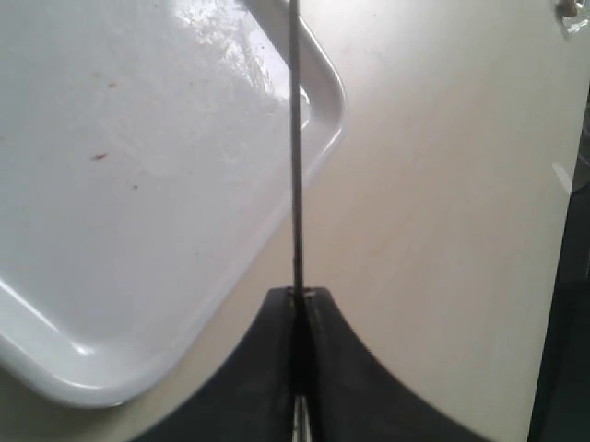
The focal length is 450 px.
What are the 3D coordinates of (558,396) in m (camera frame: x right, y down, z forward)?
(0.210, 0.156, 0.363)

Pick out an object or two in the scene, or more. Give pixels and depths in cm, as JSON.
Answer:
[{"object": "thin metal skewer", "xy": [297, 175], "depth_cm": 22.2}, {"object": "white tray", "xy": [138, 212], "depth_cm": 16.8}]

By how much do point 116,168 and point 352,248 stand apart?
0.126 meters

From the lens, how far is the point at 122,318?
0.517 ft

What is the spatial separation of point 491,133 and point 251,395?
35.5cm

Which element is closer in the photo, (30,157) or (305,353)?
(305,353)

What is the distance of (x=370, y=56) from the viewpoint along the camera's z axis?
0.280m

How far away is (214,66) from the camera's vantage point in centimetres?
20.2

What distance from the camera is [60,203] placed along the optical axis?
0.151 meters

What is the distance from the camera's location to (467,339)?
29.5 cm

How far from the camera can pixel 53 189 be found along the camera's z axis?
151 millimetres

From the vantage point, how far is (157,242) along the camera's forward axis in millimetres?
170

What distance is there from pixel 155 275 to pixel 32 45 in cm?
8.9

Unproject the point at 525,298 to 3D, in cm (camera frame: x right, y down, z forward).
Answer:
(18.1, 7.7, 35.6)

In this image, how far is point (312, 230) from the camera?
0.732 ft

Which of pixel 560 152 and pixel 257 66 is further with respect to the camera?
pixel 560 152

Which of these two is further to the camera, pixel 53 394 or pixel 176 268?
pixel 176 268

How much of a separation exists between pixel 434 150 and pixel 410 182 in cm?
4.1
